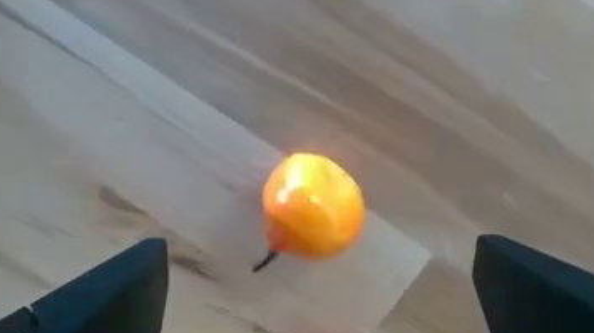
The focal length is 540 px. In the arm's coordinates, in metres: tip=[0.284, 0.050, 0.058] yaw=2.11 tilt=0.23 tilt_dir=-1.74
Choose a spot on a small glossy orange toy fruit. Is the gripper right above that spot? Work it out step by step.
Small glossy orange toy fruit: at (312, 194)
Where the gripper would land: (350, 193)
Gap right in the image ≈ -0.010 m
Gap up in the image ≈ 0.000 m
Image right, in the arm's axes = (cos(yaw), sin(yaw)) = (cos(2.11), sin(2.11)) = (-0.513, 0.858)
Image up, in the arm's axes = (-sin(yaw), cos(yaw)) = (-0.858, -0.513)
Move = gap right × image right + gap up × image up = -0.010 × (-0.513, 0.858) + 0.000 × (-0.858, -0.513) = (0.005, -0.009) m
Goal = tip + move = (0.284, 0.050) + (0.005, -0.009) = (0.289, 0.041) m
Distance to move = √(0.005² + (-0.009)²) = 0.010 m
Lined up (within 0.02 m)? 0.010 < 0.02, so yes
